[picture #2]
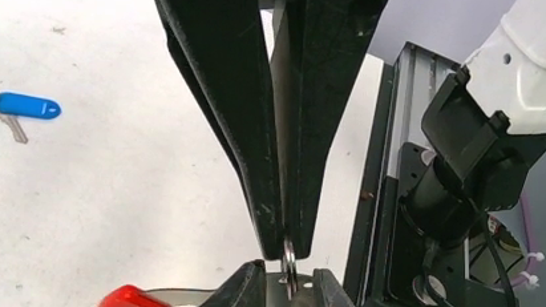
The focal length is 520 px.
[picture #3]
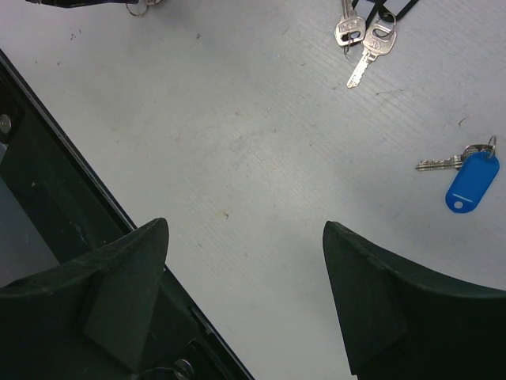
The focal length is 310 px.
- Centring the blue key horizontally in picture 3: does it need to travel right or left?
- left
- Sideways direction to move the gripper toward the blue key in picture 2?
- left
